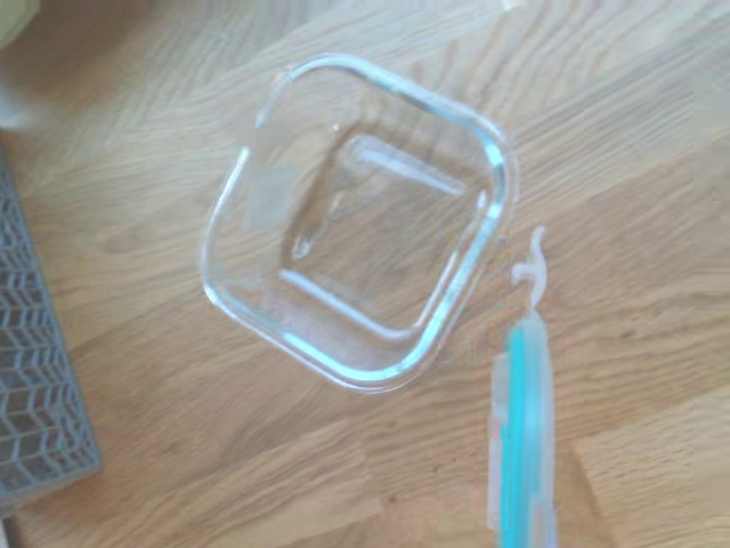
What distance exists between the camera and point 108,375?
1.350 feet

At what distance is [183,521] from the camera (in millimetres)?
392

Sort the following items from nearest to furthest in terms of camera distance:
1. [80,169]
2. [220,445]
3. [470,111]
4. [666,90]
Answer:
[666,90], [470,111], [220,445], [80,169]

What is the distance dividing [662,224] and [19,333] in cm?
34.7

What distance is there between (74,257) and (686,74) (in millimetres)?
351

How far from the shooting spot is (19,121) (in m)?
0.439

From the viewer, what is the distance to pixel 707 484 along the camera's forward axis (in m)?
0.302

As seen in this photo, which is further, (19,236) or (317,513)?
(19,236)

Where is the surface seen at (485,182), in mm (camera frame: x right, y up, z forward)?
(55, 47, 338)

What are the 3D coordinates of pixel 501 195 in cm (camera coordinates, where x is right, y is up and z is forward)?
(6.2, 4.0, 33.5)

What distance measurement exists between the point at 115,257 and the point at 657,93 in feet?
1.011

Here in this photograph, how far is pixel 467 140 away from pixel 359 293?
95 millimetres

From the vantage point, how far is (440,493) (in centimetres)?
34.2

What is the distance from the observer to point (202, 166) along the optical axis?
393mm

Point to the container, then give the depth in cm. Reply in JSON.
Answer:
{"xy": [359, 217], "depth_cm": 35.9}

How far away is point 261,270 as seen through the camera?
0.378 meters

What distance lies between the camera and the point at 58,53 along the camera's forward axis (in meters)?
0.429

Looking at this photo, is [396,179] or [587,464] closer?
[587,464]
